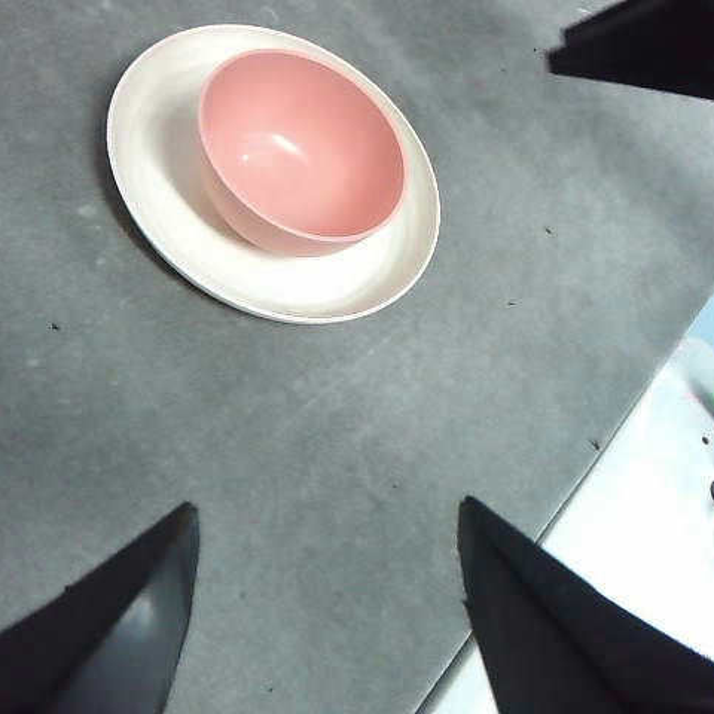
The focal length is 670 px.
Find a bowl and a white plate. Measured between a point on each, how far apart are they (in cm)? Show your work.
Bowl: pixel (305, 164), depth: about 42.3 cm
White plate: pixel (351, 283), depth: about 40.6 cm
Gap across the image: about 8.1 cm
Depth gap = 42.3 - 40.6 = 1.7 cm
Total distance = sqrt(gap across the image^2 + depth gap^2) = sqrt(8.1^2 + 1.7^2) = 8.3 cm
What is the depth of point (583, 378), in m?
0.460
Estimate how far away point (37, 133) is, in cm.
36.6
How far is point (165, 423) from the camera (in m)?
0.333
